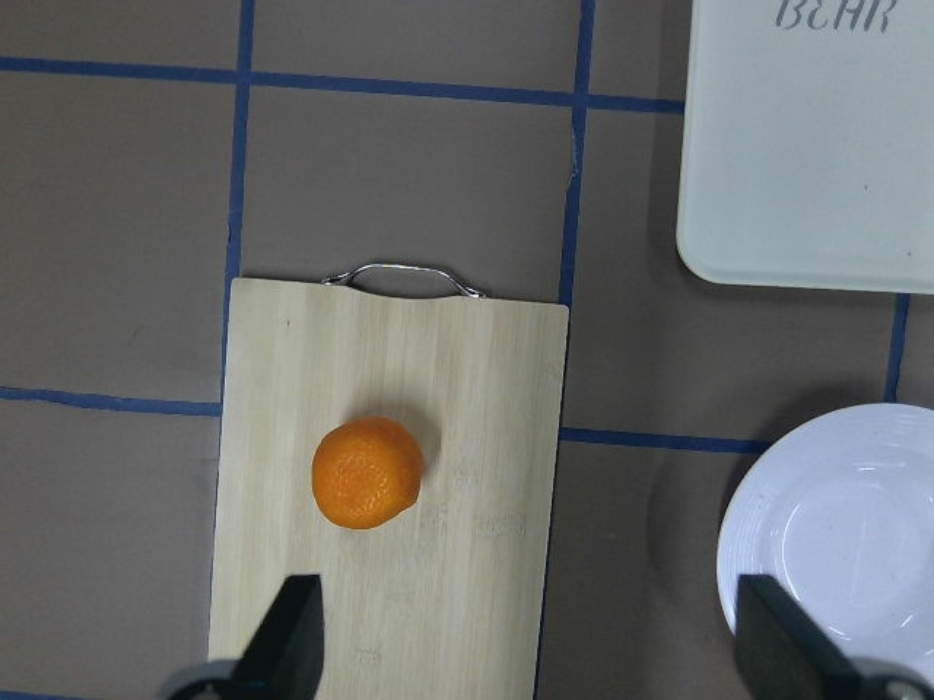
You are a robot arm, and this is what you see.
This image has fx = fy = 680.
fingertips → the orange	27.2cm
